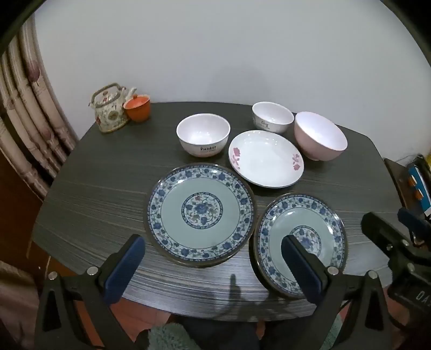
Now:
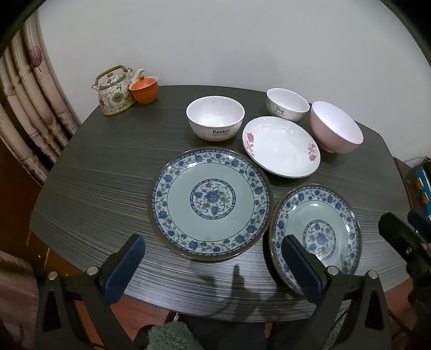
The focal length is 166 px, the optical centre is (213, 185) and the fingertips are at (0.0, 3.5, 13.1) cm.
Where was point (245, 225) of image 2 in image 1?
[231, 233]
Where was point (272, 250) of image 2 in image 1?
[257, 255]
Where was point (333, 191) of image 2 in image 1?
[317, 198]
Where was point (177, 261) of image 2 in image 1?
[171, 267]
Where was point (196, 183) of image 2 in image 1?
[187, 197]
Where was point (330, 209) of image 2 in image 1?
[314, 215]
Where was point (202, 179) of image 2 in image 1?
[192, 193]
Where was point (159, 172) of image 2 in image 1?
[153, 187]
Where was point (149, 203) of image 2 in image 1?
[144, 215]
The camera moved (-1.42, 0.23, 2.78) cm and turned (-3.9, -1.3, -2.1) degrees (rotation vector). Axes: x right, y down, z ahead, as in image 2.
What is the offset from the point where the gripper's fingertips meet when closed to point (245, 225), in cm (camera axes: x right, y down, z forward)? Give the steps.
In image 1: (231, 233)
Lens distortion: small
With the camera's turn undone = (231, 233) rotated by (3.9, 1.3, 2.1) degrees = (233, 222)
Disparity in x = 233 - 245 = -12 px
Pixels from centre = 233 - 213 = 20 px
Depth = (focal length * move right - pixels from centre * move ahead) / disparity = (166 * (-1.42) - 20 * 2.78) / (-12) = (-235.72 - 55.6) / (-12) = -291.32 / (-12) = 24.3 cm
Right of the camera: about 4.8 cm
Down from the camera: about 6.1 cm
Offset = (right, down, depth) - fingertips = (4.8, 6.1, 24.3) - (0.0, 3.5, 13.1) = (4.8, 2.6, 11.2) cm
If I closed now, would that point be between the fingertips? no
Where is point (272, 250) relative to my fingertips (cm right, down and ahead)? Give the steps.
In image 1: (257, 255)
Lens distortion: too large to triangulate
Depth: about 20.5 cm
Right of the camera: about 8.0 cm
Down from the camera: about 9.0 cm
Offset = (right, down, depth) - fingertips = (8.0, 9.0, 20.5) - (0.0, 3.5, 13.1) = (8.0, 5.5, 7.4) cm
If I closed now, would that point be between the fingertips? no
